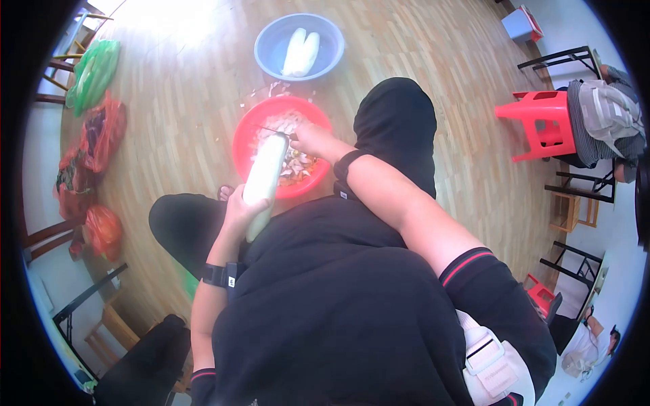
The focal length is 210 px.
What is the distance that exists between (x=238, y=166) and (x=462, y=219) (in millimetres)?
979

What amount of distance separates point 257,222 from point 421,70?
876 millimetres

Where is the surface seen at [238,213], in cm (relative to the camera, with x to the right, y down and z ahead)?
(-17.2, 2.5, 33.9)

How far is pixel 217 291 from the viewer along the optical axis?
271 mm

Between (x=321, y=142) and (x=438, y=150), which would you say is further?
(x=438, y=150)

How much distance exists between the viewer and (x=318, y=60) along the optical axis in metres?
0.673

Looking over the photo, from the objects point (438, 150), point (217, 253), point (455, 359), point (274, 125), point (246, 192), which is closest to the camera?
point (455, 359)

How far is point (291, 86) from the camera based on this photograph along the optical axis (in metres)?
0.669

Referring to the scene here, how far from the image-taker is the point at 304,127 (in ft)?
1.345

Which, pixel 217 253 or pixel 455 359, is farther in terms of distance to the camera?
pixel 217 253

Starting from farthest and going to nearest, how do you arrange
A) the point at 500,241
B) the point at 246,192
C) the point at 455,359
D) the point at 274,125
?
the point at 500,241 > the point at 274,125 > the point at 246,192 > the point at 455,359

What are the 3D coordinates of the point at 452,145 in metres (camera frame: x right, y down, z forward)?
(0.524, -0.243, 0.808)

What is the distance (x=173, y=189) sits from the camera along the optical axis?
63.2 cm

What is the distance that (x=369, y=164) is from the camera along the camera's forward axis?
314mm

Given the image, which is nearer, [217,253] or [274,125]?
[217,253]

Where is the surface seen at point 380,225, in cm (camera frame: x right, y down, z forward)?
(6.5, 3.9, 30.1)

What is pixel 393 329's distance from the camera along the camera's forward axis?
0.441 feet

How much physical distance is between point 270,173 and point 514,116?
137.6 centimetres

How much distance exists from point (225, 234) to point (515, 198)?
1.437m

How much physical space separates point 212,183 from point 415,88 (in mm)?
701

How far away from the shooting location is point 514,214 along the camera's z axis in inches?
37.43

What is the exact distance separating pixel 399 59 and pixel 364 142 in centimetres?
64.0

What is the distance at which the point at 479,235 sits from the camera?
3.018 feet
